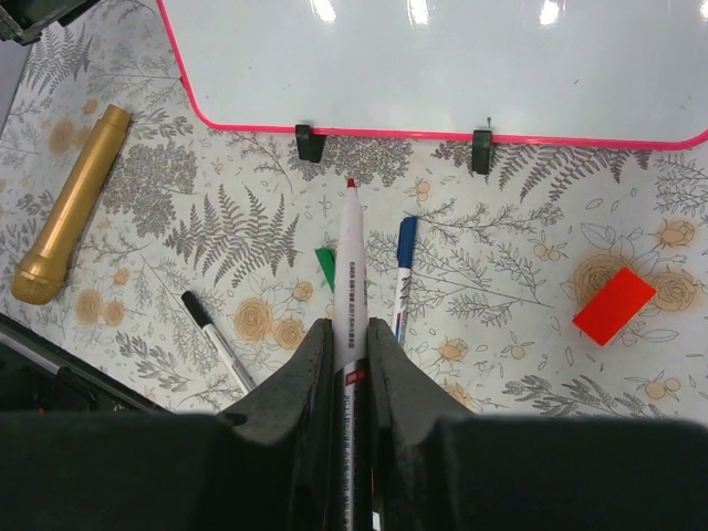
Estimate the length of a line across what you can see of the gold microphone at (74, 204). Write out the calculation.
Real size: about 23.1 cm
Opposite edges: (26, 302), (122, 110)
Apparent size = sqrt((122 - 26)^2 + (302 - 110)^2) = 215 px
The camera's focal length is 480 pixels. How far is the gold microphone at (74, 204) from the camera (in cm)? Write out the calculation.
Distance from the camera = focal length * real size / apparent size = 480 * 23.1 / 215 = 51.6 cm
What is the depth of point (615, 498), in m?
0.030
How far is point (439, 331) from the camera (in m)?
0.374
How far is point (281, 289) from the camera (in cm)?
43.2
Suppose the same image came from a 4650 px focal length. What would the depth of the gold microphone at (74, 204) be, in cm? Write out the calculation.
Distance from the camera = focal length * real size / apparent size = 4650 * 23.1 / 215 = 499.6 cm
